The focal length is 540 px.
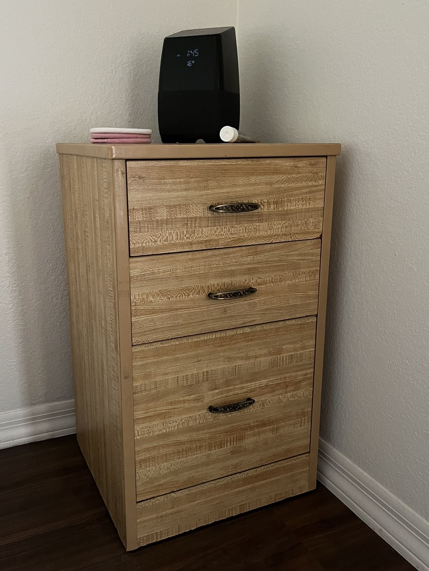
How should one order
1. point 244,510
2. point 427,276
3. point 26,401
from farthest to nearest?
point 26,401 > point 244,510 > point 427,276

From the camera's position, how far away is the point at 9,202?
4.18ft

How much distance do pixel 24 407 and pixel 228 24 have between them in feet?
3.81

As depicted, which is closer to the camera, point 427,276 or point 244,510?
point 427,276

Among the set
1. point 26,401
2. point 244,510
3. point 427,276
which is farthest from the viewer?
point 26,401

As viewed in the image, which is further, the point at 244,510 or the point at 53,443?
the point at 53,443

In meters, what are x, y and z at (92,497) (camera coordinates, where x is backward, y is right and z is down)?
(-1.20, -0.27, 0.48)

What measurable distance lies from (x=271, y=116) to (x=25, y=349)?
874 millimetres

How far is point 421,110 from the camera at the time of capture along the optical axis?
0.95 metres

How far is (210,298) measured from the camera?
3.27 feet

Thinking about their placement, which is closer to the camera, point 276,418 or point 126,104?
point 276,418

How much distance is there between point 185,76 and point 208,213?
0.36 m

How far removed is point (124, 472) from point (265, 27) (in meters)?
1.09

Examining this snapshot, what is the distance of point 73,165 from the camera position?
1.09 metres

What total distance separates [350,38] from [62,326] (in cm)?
97

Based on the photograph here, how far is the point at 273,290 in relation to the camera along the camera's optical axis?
3.50 feet

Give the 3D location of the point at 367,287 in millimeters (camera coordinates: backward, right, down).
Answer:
(-1122, 317, 4)

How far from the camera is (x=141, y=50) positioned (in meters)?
1.34

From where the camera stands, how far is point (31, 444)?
4.62 ft

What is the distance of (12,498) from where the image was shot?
120cm

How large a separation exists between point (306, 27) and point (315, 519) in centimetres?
108

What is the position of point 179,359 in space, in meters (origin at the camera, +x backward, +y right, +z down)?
(-1.00, -0.07, 0.14)

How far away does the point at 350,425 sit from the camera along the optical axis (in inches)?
47.8
